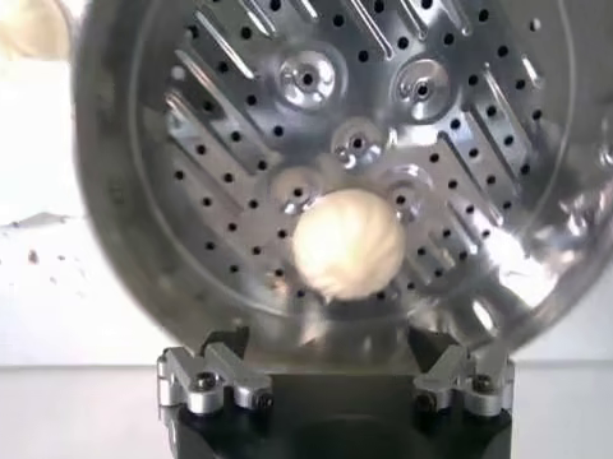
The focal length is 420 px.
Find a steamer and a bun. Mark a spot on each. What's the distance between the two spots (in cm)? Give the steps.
Steamer: pixel (561, 244), depth ≈ 26.3 cm
Bun: pixel (346, 245), depth ≈ 26.1 cm
Offset across the image ≈ 13.6 cm
Depth offset = 26.3 - 26.1 = 0.2 cm
Straight-line distance = √(offset across the image² + depth offset²) = √(13.6² + 0.2²) = 13.6 cm
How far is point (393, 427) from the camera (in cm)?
13.5
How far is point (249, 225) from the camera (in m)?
0.293
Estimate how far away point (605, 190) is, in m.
0.243
